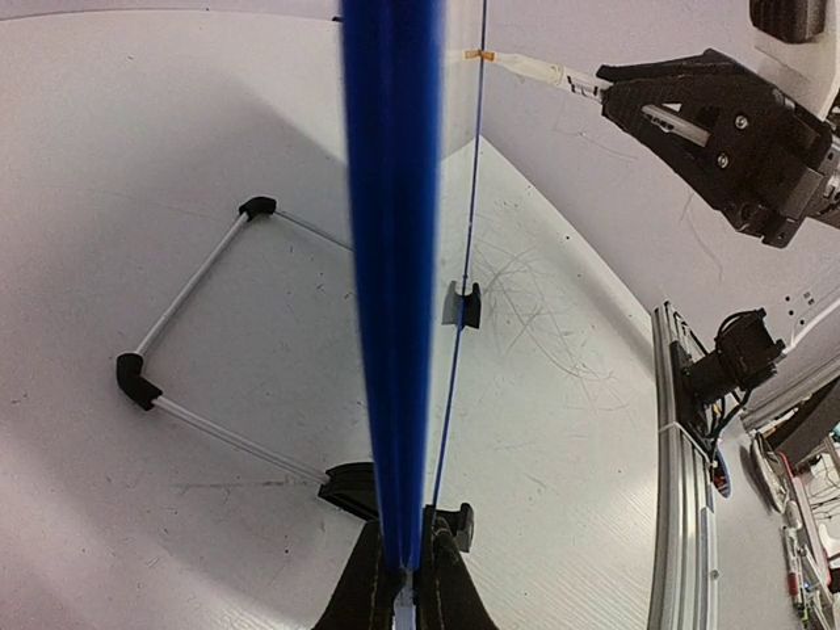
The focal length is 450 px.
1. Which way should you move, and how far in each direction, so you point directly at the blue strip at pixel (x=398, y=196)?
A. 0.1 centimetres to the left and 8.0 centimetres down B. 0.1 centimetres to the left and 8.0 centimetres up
B. 0.1 centimetres to the left and 8.0 centimetres up
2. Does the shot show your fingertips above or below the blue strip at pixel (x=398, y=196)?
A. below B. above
A. below
